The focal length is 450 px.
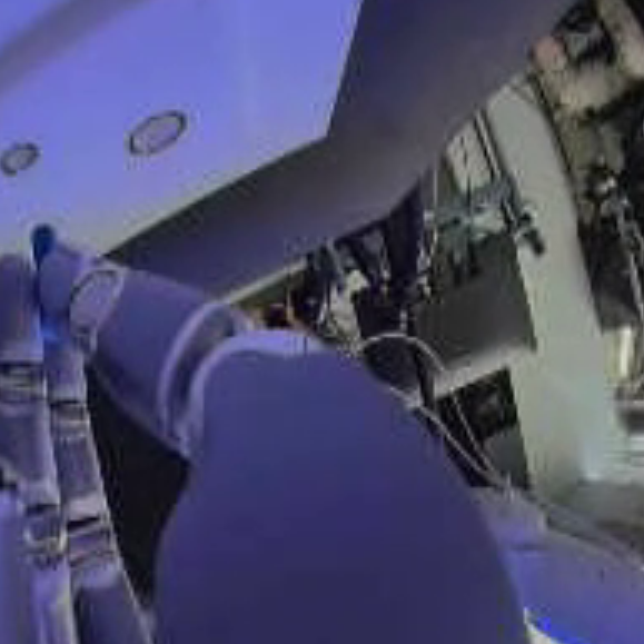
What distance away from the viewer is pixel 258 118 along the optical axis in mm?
196

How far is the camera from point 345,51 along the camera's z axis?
182mm

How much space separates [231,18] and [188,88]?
0.028 m

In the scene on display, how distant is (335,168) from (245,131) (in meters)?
0.143

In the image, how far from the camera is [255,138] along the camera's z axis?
21.4cm

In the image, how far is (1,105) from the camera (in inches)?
3.64

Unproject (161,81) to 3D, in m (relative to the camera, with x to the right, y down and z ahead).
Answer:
(-0.046, -0.063, 0.132)

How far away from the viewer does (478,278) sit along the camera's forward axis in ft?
5.169

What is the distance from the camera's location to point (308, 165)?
0.987 feet

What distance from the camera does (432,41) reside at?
21.2 cm

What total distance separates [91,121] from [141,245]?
0.151 m

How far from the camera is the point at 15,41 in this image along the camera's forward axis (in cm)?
8.0

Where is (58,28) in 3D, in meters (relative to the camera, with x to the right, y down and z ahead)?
(-0.055, -0.058, 0.086)

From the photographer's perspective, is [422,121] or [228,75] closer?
[228,75]

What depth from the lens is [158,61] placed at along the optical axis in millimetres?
122

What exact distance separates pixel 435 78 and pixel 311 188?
0.126 meters

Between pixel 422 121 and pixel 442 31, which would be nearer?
pixel 442 31

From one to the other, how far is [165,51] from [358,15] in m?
0.076

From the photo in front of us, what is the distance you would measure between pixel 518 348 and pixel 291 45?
1543 millimetres

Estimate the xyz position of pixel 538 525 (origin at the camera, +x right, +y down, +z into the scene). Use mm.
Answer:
(241, 157, 450)
